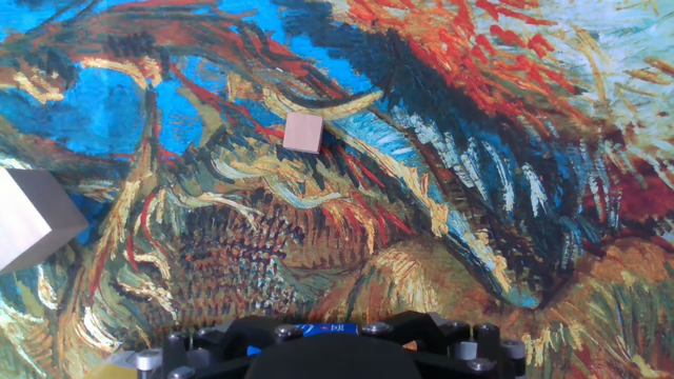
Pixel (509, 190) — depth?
roughly 42.3 cm
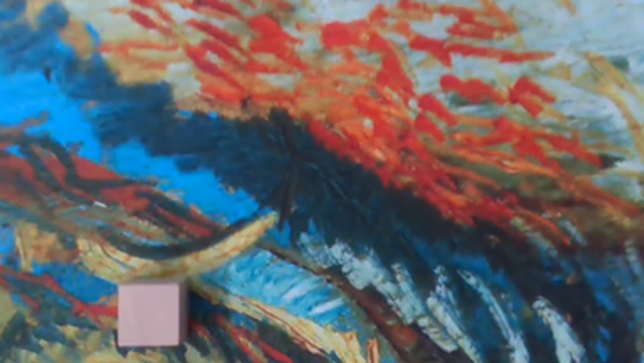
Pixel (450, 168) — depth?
roughly 37.8 cm
